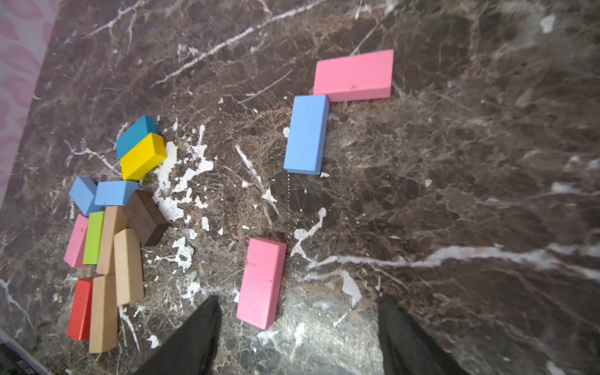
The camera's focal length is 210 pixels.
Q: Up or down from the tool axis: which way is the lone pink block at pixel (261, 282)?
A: down
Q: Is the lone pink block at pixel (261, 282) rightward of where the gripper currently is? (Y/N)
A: N
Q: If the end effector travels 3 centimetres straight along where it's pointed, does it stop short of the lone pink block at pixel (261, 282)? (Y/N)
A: Y
